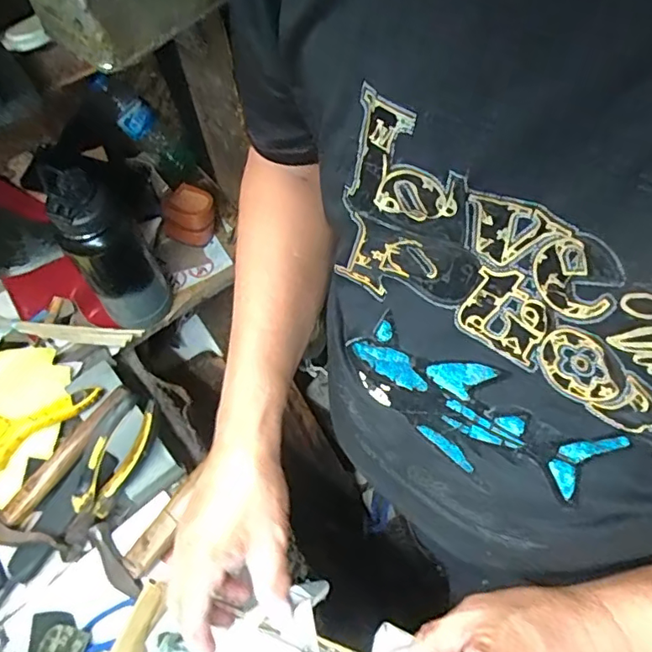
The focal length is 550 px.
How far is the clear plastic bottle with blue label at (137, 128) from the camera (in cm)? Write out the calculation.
Edges: (96, 74), (192, 180)
True span parallel to the image plane ≈ 22.5 cm
Span in the image = √((192 − 96)² + (180 − 74)²) = 143 px
Depth = focal length × true span / span in the image = 550 × 22.5 / 143 = 86.5 cm
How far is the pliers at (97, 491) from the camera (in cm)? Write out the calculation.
Edges: (149, 405), (75, 560)
True span parallel to the image plane ≈ 18.3 cm
Span in the image = √((149 − 75)² + (560 − 405)²) = 172 px
Depth = focal length × true span / span in the image = 550 × 18.3 / 172 = 58.5 cm
